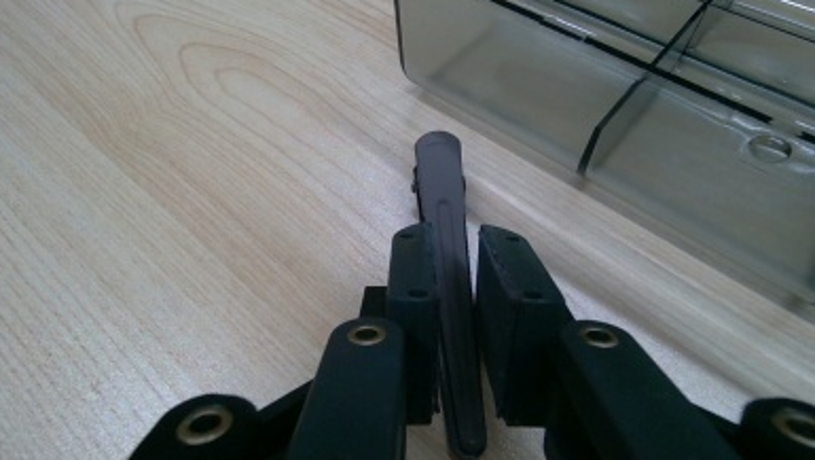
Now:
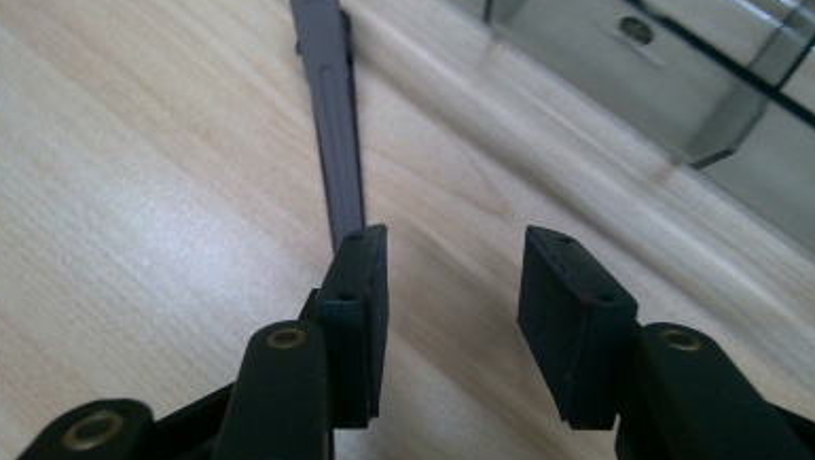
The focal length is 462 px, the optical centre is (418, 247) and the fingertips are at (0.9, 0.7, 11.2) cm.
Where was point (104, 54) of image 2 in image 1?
[200, 185]
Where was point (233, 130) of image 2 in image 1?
[316, 257]
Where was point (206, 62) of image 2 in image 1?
[299, 197]
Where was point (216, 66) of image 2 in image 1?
[309, 201]
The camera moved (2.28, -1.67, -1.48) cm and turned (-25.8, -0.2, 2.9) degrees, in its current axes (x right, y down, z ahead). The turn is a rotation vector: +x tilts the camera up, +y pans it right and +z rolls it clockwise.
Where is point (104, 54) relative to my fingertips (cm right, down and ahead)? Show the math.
Same point in image 1: (200, 185)
Lens distortion: small
With the camera's turn undone = (200, 185) rotated by (25.8, 0.2, -2.9) degrees = (154, -43)
Parallax in y = -43 - 54 = -97 px
Pixels from centre = -43 - 247 = -290 px
Depth = (focal length × move down - pixels from centre × move ahead) / parallax = (462 × (-1.67) - (-290) × (-1.48)) / (-97) = (-771.54 - 429.2) / (-97) = -1200.74 / (-97) = 12.4 cm
Right of the camera = (x - centre x) × depth / focal length = (104 - 418) × 12.4 / 462 = -8.4 cm
Down from the camera = (y - centre y) × depth / focal length = (54 - 247) × 12.4 / 462 = -5.2 cm
From the fingertips = (right, down, depth) - fingertips = (-8.4, -5.2, 12.4) - (0.9, 0.7, 11.2) = (-9.3, -5.9, 1.2) cm
Is that point where the fingertips would close? no
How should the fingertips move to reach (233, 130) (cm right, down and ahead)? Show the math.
Same point in image 1: (316, 257)
Lens distortion: small
With the camera's turn undone = (316, 257) rotated by (25.8, 0.2, -2.9) degrees = (303, 42)
Parallax in y = 42 - 130 = -88 px
Pixels from centre = 42 - 247 = -205 px
Depth = (focal length × move down - pixels from centre × move ahead) / parallax = (462 × (-1.67) - (-205) × (-1.48)) / (-88) = (-771.54 - 303.4) / (-88) = -1074.94 / (-88) = 12.2 cm
Right of the camera = (x - centre x) × depth / focal length = (233 - 418) × 12.2 / 462 = -4.9 cm
Down from the camera = (y - centre y) × depth / focal length = (130 - 247) × 12.2 / 462 = -3.1 cm
From the fingertips = (right, down, depth) - fingertips = (-4.9, -3.1, 12.2) - (0.9, 0.7, 11.2) = (-5.8, -3.8, 1.0) cm
Is that point where the fingertips would close? no
